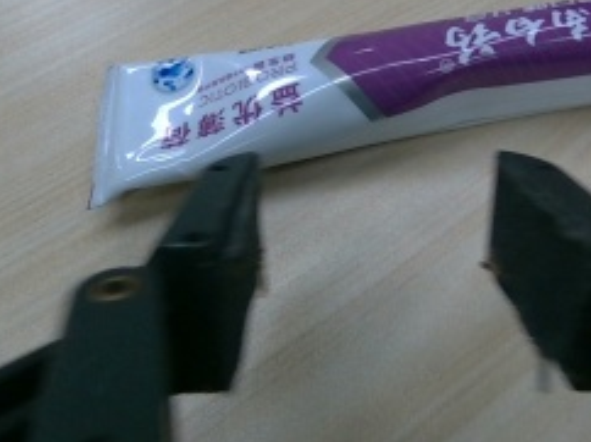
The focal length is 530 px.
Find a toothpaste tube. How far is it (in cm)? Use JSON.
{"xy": [296, 101], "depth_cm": 13.4}
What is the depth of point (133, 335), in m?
0.060
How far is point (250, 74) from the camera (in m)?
0.143
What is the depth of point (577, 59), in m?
0.132
